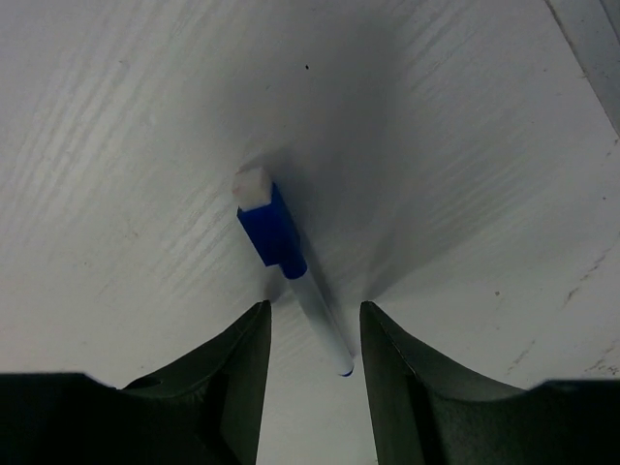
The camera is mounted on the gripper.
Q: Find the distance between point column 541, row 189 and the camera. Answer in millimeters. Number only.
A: 121
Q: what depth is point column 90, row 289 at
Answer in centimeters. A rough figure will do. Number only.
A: 14
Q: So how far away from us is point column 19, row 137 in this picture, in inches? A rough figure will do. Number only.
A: 4
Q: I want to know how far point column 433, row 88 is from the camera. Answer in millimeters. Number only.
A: 101
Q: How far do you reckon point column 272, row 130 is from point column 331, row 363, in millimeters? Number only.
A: 115
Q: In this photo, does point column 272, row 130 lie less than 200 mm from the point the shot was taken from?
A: yes
